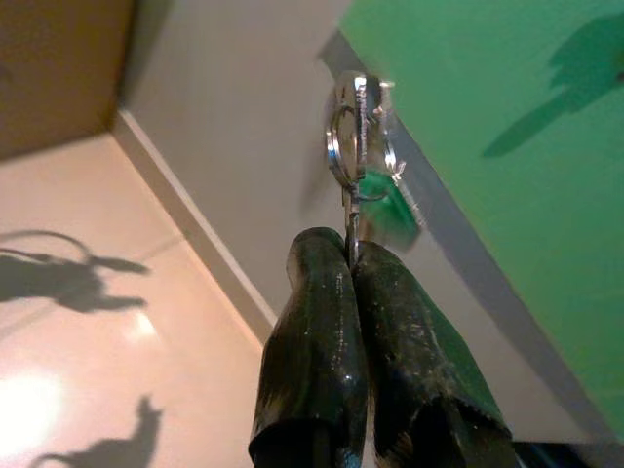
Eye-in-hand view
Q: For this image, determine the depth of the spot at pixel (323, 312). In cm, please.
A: About 6.4 centimetres.
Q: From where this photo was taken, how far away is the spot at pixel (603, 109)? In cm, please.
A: About 33.4 centimetres.
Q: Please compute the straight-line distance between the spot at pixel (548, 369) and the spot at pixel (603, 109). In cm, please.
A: About 31.6 centimetres.
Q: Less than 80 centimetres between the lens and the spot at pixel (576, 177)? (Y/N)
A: Y.
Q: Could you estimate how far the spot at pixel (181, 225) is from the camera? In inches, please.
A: About 35.6 inches.
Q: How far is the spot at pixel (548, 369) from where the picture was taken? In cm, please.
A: About 48.1 centimetres.
